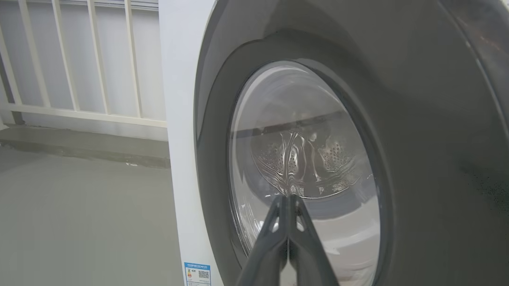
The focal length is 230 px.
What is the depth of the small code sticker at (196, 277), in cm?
64.2
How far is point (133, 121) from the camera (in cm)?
110.6
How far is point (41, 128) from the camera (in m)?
1.19
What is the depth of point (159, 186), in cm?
108.3
